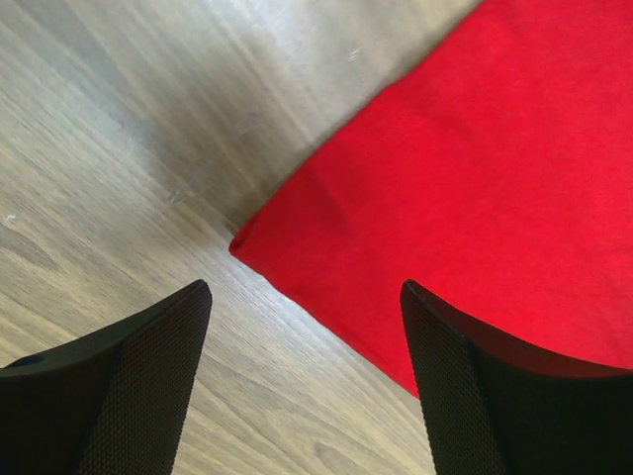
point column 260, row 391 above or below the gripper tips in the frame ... Below
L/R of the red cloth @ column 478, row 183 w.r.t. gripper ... Right
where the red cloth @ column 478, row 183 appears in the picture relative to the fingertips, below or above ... Above
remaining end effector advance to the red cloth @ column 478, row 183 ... 5.7 cm
